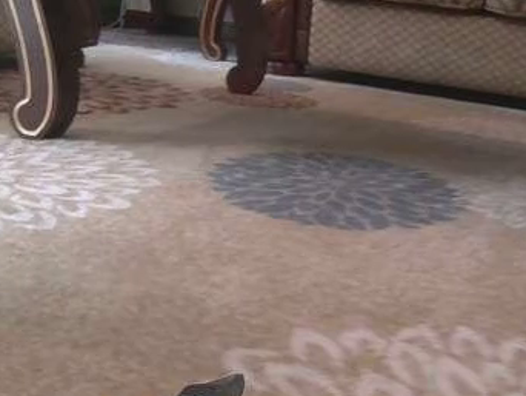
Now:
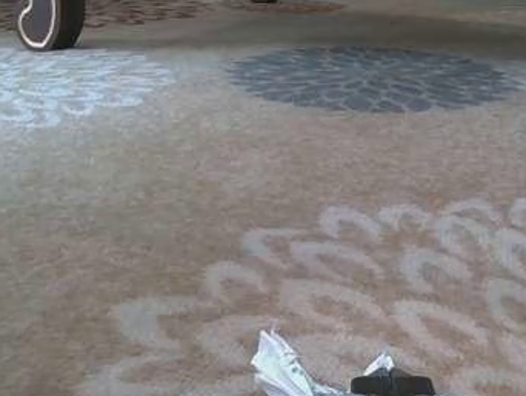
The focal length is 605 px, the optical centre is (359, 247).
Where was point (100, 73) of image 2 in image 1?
[90, 169]
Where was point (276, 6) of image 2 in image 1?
[252, 99]
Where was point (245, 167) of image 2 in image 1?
[225, 283]
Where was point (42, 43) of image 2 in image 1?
[34, 132]
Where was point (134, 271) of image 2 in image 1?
[132, 388]
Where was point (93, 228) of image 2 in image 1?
[93, 342]
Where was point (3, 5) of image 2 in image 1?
out of view
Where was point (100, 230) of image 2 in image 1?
[100, 344]
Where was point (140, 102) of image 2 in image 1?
[129, 205]
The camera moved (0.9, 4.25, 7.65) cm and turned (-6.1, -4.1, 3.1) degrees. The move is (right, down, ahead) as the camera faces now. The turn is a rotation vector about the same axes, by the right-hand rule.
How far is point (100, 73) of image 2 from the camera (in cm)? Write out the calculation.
In image 1: (90, 169)
Lens distortion: small
Corrected for the turn = (90, 169) rotated by (6.1, 4.1, -3.1) degrees = (131, 119)
Shift in y = 119 - 73 = 46 px
Pixels from centre = 119 - 247 = -128 px
Depth = (focal length × move down - pixels from centre × move ahead) / shift = (605 × 4.25 - (-128) × 7.65) / 46 = (2571.25 - (-979.2)) / 46 = 3550.45 / 46 = 77.2 cm
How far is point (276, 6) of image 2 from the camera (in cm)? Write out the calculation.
In image 1: (252, 99)
Lens distortion: small
Corrected for the turn = (252, 99) rotated by (6.1, 4.1, -3.1) degrees = (284, 36)
Shift in y = 36 - 6 = 30 px
Pixels from centre = 36 - 247 = -211 px
Depth = (focal length × move down - pixels from centre × move ahead) / shift = (605 × 4.25 - (-211) × 7.65) / 30 = (2571.25 - (-1614.15)) / 30 = 4185.4 / 30 = 139.5 cm
